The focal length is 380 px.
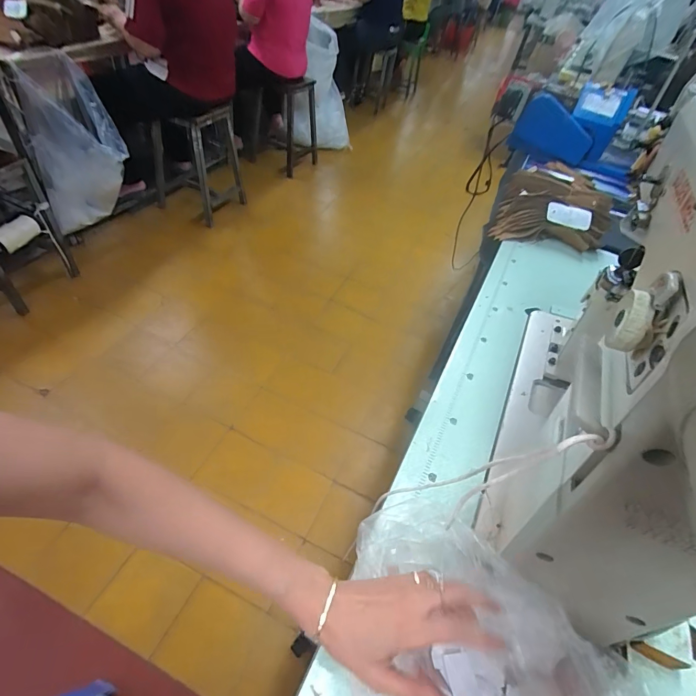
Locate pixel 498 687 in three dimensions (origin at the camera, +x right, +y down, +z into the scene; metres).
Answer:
(0.137, 0.309, 0.346)

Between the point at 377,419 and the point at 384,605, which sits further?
the point at 377,419

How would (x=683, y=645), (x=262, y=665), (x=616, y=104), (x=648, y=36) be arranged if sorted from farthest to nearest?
(x=648, y=36) > (x=616, y=104) > (x=262, y=665) > (x=683, y=645)

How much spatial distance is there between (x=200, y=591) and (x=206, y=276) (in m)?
1.249

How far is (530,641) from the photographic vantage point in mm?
365

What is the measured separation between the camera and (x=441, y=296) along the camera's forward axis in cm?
183.1

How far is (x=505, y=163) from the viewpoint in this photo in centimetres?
137.9

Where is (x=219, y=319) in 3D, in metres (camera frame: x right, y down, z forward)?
(-0.547, -0.120, 1.619)

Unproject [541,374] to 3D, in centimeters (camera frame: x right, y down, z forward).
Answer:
(32.3, 4.5, 63.6)

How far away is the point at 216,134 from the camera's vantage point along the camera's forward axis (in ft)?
6.357

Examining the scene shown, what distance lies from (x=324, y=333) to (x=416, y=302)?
48.8 cm

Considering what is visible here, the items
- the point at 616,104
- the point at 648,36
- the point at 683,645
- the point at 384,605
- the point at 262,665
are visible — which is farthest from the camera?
the point at 648,36

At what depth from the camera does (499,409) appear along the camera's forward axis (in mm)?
592

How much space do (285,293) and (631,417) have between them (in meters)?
1.549

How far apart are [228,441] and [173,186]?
1.412m

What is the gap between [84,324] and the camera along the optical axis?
4.878 ft

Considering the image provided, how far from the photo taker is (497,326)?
0.712m

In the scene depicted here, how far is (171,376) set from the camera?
1.424 meters

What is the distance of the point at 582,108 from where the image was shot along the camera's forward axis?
3.641ft

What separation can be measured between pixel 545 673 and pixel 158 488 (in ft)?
1.301

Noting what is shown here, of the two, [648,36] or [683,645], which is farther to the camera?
[648,36]

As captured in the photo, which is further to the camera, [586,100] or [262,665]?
[586,100]

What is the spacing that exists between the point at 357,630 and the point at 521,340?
1.789ft
